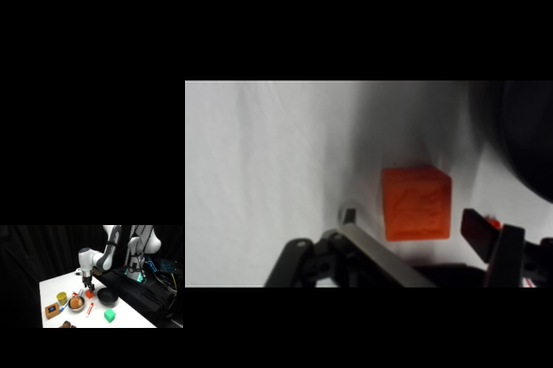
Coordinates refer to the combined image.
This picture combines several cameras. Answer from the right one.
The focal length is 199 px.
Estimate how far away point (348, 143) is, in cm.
20.1
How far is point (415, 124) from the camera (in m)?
0.195
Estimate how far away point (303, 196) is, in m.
0.216
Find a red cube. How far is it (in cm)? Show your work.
Position in the image: (417, 203)
Opposite edges: (382, 203), (450, 203)
Apparent size = 450 - 382 = 68 px
Actual size ~ 5.6 cm
Distance = focal length * actual size / apparent size = 199 * 5.6 / 68 = 16.4 cm
